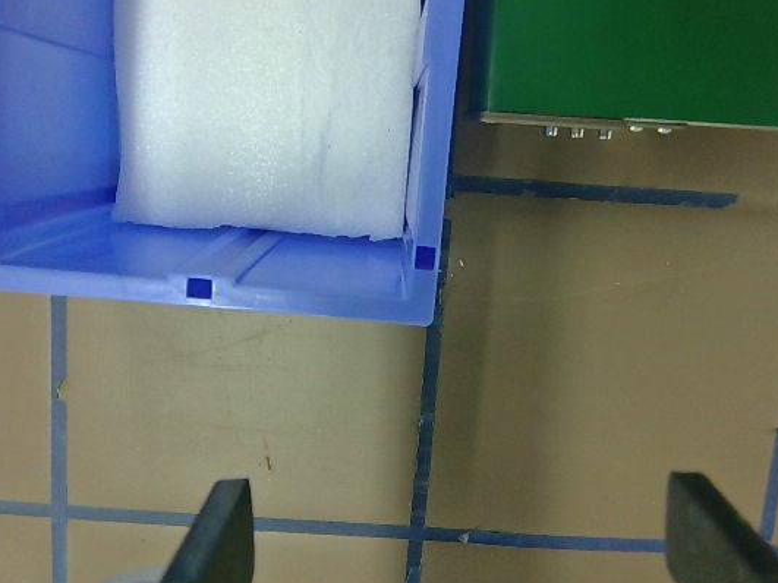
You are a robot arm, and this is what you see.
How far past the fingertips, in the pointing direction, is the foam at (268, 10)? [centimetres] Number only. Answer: 23.4
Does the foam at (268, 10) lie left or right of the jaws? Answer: left
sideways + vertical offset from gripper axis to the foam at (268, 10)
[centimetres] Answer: left by 8.7, up by 16.3
